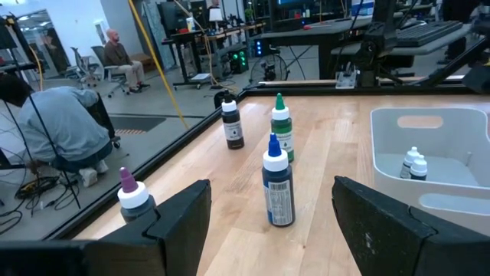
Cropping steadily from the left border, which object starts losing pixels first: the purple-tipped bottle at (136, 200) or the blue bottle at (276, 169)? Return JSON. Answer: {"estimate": "the purple-tipped bottle"}
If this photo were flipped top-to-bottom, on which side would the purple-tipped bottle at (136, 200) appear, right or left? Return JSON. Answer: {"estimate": "left"}
